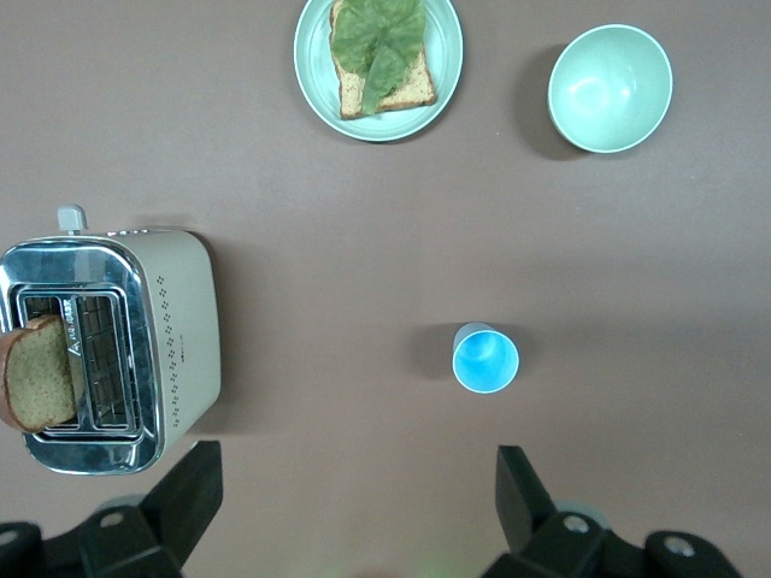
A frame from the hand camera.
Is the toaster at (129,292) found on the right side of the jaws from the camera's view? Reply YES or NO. NO
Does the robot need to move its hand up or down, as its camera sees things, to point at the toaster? up
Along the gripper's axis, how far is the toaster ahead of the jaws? 29.3cm
